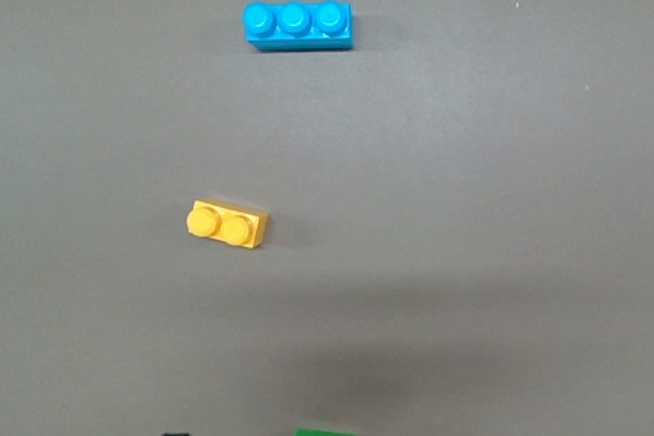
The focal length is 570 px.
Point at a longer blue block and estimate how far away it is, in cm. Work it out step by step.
Position in the image: (294, 25)
Edges: (245, 26), (352, 24)
Size in pixels = √((352 - 245)² + (26 - 24)²) = 107 px
Real size ≈ 9.4 cm
Depth = focal length × real size / size in pixels = 570 × 9.4 / 107 = 50.1 cm
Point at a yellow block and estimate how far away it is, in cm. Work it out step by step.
Position in the image: (228, 223)
Edges: (189, 214), (264, 232)
Size in pixels = √((264 - 189)² + (232 - 214)²) = 77 px
Real size ≈ 6.9 cm
Depth = focal length × real size / size in pixels = 570 × 6.9 / 77 = 51.1 cm
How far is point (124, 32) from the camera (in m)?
0.54
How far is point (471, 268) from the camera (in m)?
0.57
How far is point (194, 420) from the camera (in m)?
0.58
